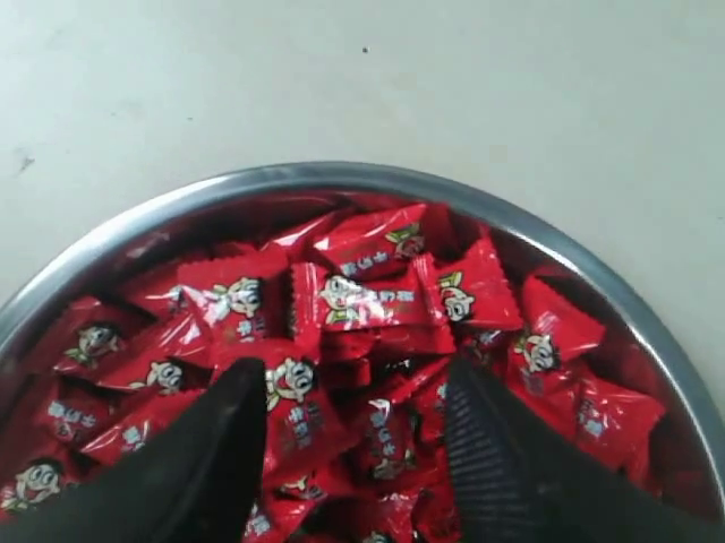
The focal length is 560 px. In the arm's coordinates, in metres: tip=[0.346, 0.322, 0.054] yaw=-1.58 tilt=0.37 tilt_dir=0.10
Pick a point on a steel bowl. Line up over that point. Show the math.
Steel bowl: pixel (255, 200)
Going straight down, the gripper lands at: (361, 358)
Gap right in the image ≈ -0.032 m
Gap up in the image ≈ 0.045 m
Image right, in the arm's axes = (cos(yaw), sin(yaw)) = (cos(-1.58), sin(-1.58)) = (-0.009, -1.000)
Image up, in the arm's axes = (-sin(yaw), cos(yaw)) = (1.000, -0.009)
Move = gap right · image right + gap up · image up = -0.032 · (-0.009, -1.000) + 0.045 · (1.000, -0.009) = (0.045, 0.032) m
Target = tip + move = (0.346, 0.322) + (0.045, 0.032) = (0.391, 0.354) m
Length of the move = √(0.045² + 0.032²) = 0.055 m
Lined up before the move (within 0.02 m)? 0.055 ≥ 0.02, so no
